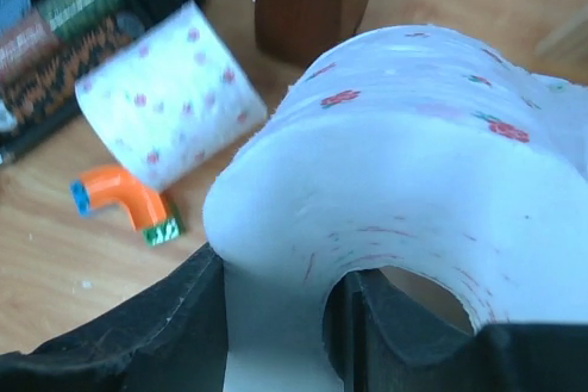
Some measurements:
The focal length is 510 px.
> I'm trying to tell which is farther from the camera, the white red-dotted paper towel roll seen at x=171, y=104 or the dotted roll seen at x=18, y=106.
The dotted roll.
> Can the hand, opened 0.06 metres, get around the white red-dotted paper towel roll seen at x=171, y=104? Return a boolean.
False
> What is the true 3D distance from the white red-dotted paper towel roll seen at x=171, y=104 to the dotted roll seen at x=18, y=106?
0.169 metres.
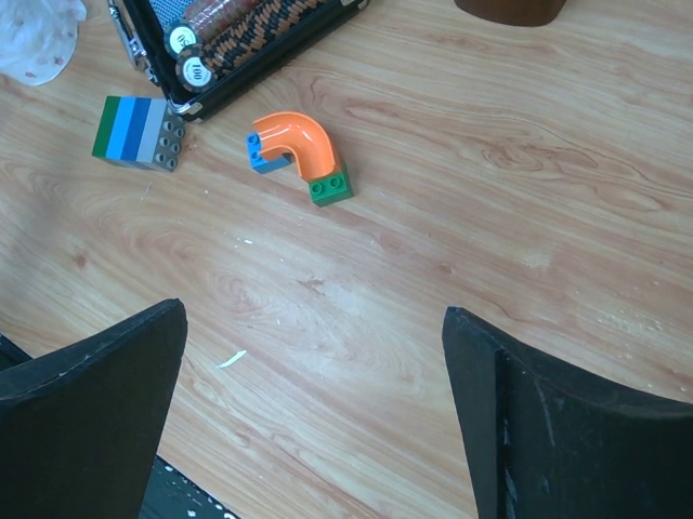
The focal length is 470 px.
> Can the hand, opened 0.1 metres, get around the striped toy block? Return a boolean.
True
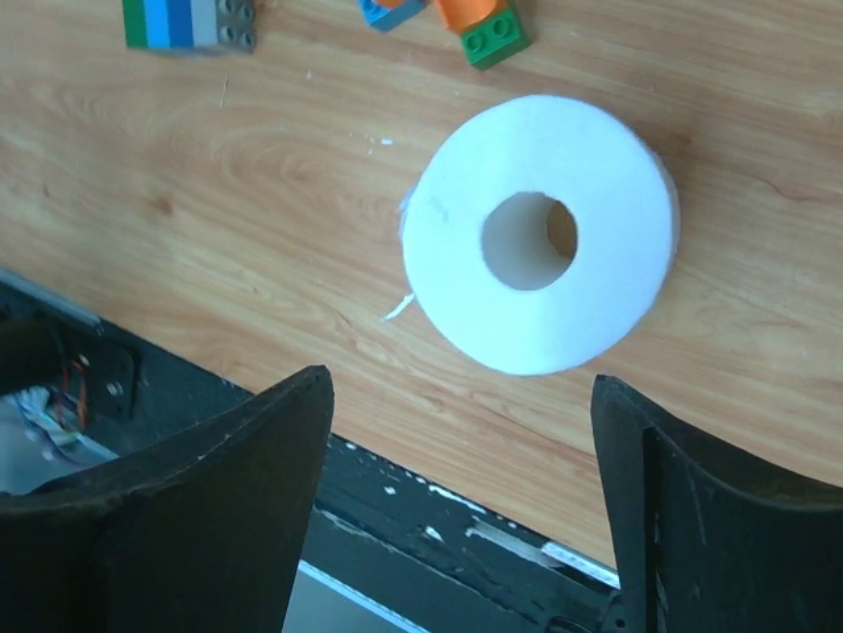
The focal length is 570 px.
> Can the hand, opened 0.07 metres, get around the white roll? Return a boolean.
False
